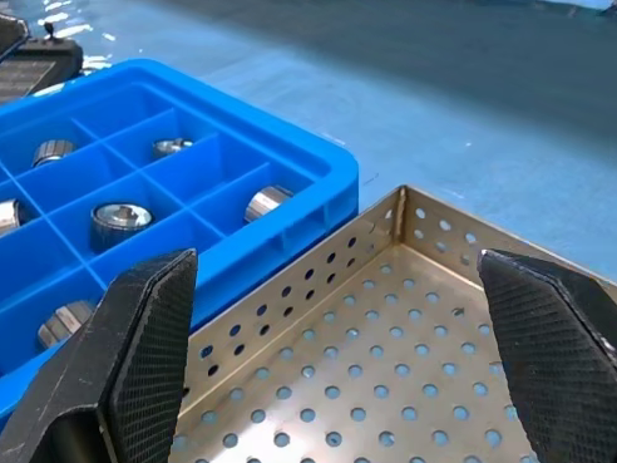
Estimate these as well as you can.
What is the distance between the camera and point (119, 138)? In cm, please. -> 29.3cm
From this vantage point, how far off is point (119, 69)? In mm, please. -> 319mm
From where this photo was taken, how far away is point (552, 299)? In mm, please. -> 80mm
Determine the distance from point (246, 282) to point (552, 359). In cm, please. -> 14.1cm
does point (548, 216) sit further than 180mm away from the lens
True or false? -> True
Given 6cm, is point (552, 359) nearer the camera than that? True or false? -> False
